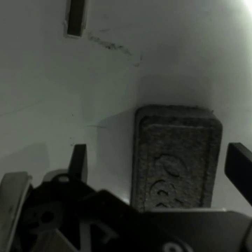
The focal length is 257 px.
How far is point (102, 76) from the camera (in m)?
0.18
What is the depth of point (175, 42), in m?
0.17
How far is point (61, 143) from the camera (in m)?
0.19
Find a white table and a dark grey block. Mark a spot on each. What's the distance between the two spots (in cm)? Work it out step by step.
White table: pixel (28, 77), depth ≈ 18.2 cm
Dark grey block: pixel (177, 157), depth ≈ 17.0 cm
Difference across the image ≈ 11.6 cm
Depth difference = 18.2 − 17.0 = 1.2 cm
Straight-line distance = √(difference across the image² + depth difference²) = √(11.6² + 1.2²) = 11.7 cm
